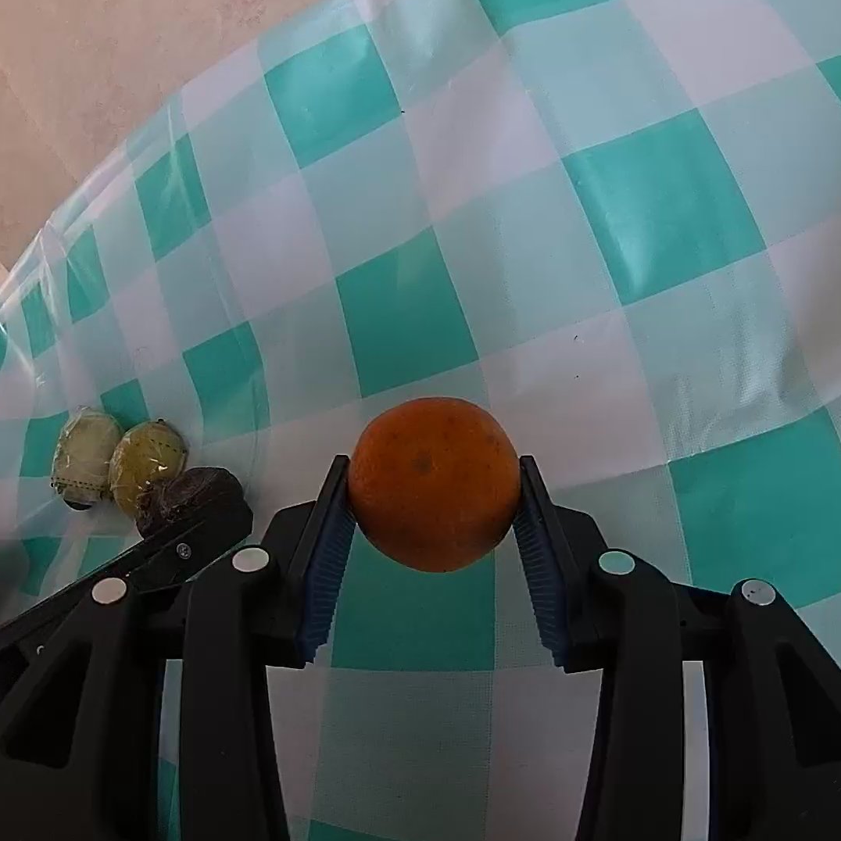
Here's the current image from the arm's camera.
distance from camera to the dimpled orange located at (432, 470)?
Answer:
9.7 cm.
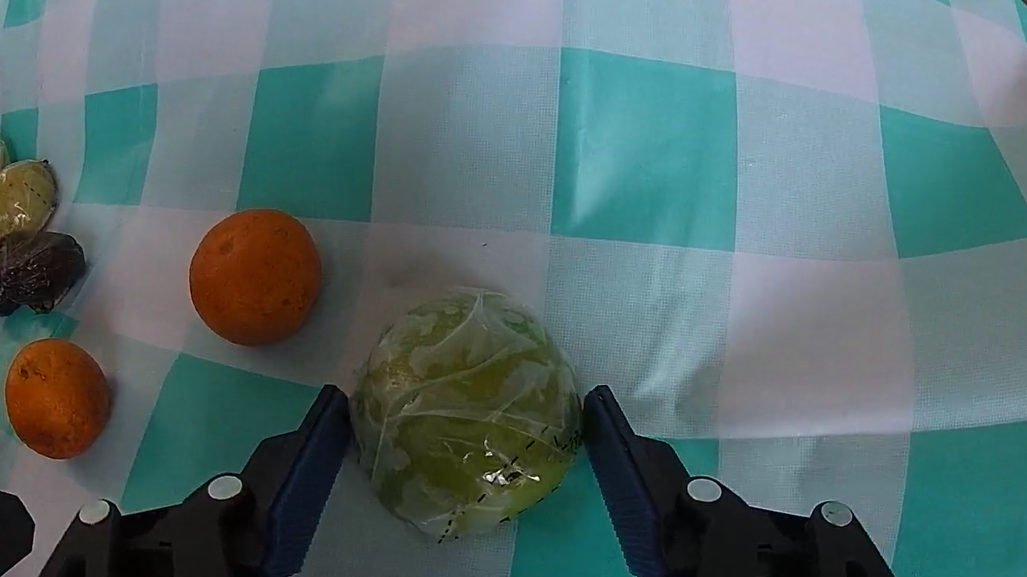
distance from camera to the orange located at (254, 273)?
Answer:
11.8 cm.
